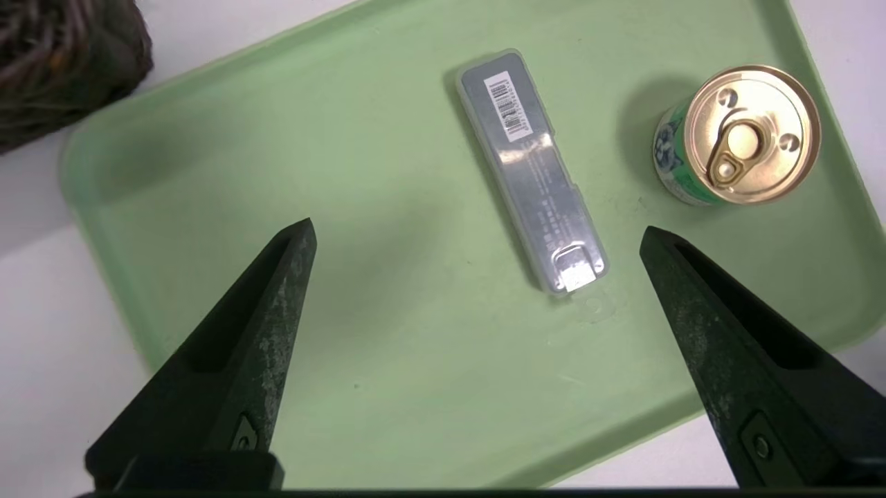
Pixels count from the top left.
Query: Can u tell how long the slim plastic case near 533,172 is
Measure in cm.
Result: 12.4cm
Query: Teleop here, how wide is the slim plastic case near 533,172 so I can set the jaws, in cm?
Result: 3.5cm
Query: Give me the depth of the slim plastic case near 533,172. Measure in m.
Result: 0.225m
